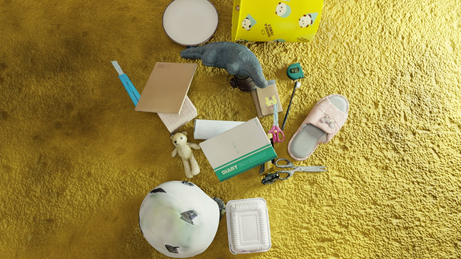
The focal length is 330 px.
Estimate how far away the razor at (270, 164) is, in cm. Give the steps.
Edges: (267, 133), (274, 182)
Physical size across the line of sight ≈ 15.9 cm
Size in pixels = sqrt((274 - 267)^2 + (182 - 133)^2) = 49 px
Depth = focal length * physical size / size in pixels = 330 * 15.9 / 49 = 107.1 cm
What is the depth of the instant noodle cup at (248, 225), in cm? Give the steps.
Edges: (245, 198), (250, 252)
Physical size across the line of sight ≈ 17.3 cm
Size in pixels = sqrt((250 - 245)^2 + (252 - 198)^2) = 54 px
Depth = focal length * physical size / size in pixels = 330 * 17.3 / 54 = 105.7 cm
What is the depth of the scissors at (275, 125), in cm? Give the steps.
Edges: (273, 104), (281, 141)
Physical size across the line of sight ≈ 12.6 cm
Size in pixels = sqrt((281 - 273)^2 + (141 - 104)^2) = 38 px
Depth = focal length * physical size / size in pixels = 330 * 12.6 / 38 = 109.4 cm
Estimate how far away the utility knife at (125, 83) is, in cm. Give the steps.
Edges: (113, 60), (138, 102)
Physical size across the line of sight ≈ 16.5 cm
Size in pixels = sqrt((138 - 113)^2 + (102 - 60)^2) = 49 px
Depth = focal length * physical size / size in pixels = 330 * 16.5 / 49 = 111.1 cm
